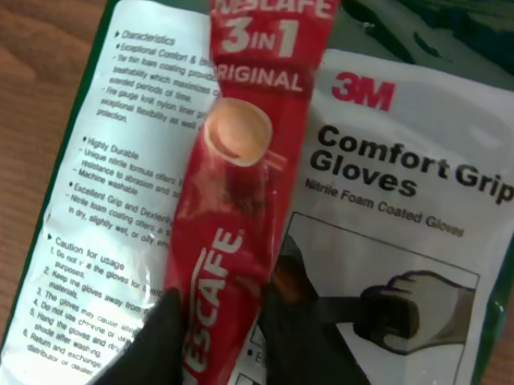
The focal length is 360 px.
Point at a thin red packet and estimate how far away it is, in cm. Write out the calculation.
Position in the image: (270, 26)
Edges: (185, 175), (290, 192)
Apparent size = sqrt((290 - 185)^2 + (192 - 175)^2) = 106 px
Physical size ≈ 2.6 cm
Distance from the camera = focal length * physical size / apparent size = 360 * 2.6 / 106 = 8.8 cm
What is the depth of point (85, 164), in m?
0.112
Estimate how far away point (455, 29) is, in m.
0.092
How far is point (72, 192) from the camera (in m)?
0.112
